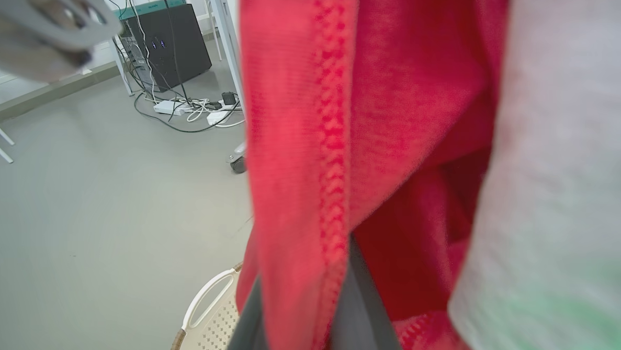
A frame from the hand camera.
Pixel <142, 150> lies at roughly 114.6 cm from the camera.
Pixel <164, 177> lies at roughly 97.1 cm from the camera.
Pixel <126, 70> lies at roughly 164.6 cm from the camera.
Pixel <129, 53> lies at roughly 150.7 cm from the camera.
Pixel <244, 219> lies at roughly 75.9 cm from the camera.
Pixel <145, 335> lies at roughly 53.9 cm from the camera.
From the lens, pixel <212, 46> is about 233.3 cm away.
